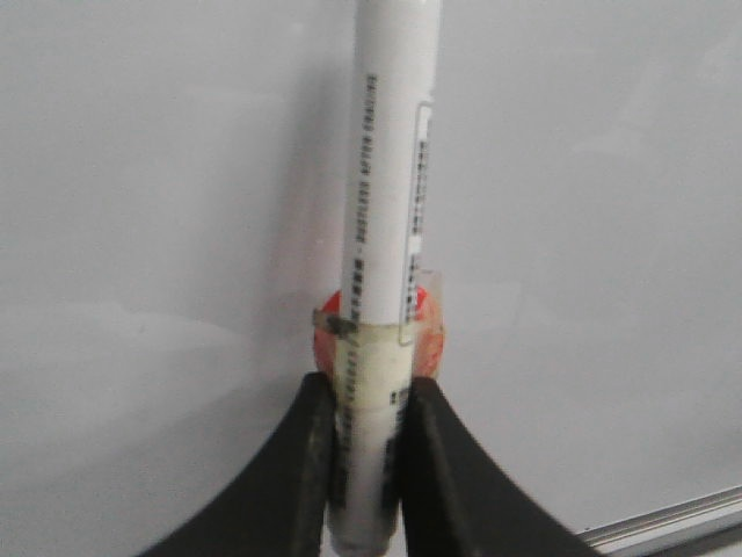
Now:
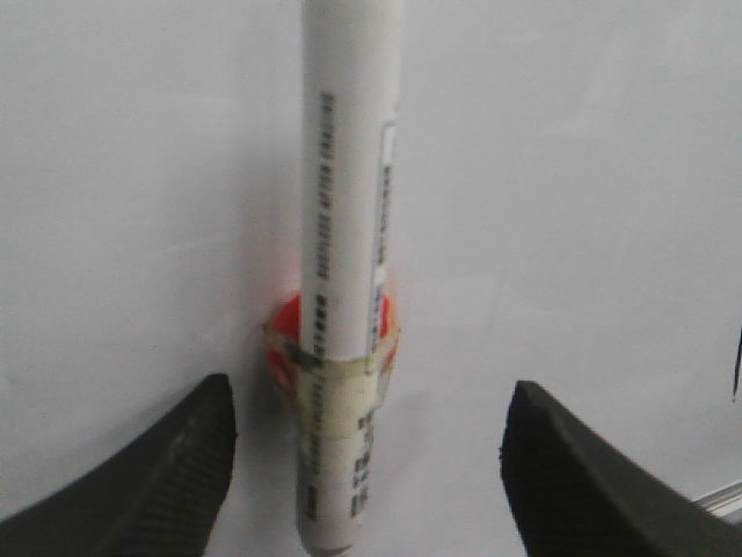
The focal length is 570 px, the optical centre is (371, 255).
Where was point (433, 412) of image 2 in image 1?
[452, 397]
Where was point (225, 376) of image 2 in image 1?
on the gripper
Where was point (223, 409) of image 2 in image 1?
on the gripper
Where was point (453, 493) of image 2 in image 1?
hidden
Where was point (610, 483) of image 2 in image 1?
on the gripper
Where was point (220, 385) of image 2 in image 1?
on the gripper
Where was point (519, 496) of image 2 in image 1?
on the gripper
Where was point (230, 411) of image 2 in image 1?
on the gripper
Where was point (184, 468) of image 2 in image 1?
on the gripper
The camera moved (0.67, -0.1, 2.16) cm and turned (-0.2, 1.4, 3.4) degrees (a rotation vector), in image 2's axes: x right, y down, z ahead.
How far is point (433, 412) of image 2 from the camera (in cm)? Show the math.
Match in image 1: (452, 397)
Lens distortion: small
Corrected for the turn = (452, 397) rotated by (0.2, -1.4, -3.4) degrees = (446, 390)
Shift in y = 390 - 412 = -22 px
Pixels from centre = 390 - 255 = 135 px
Depth = (focal length * move down - pixels from centre * move ahead) / shift = (570 * (-0.1) - 135 * 2.16) / (-22) = (-57 - 291.6) / (-22) = -348.6 / (-22) = 15.8 cm
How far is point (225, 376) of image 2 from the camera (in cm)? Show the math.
Match in image 1: it moves with the camera, so can't triangulate
Depth: about 11.0 cm
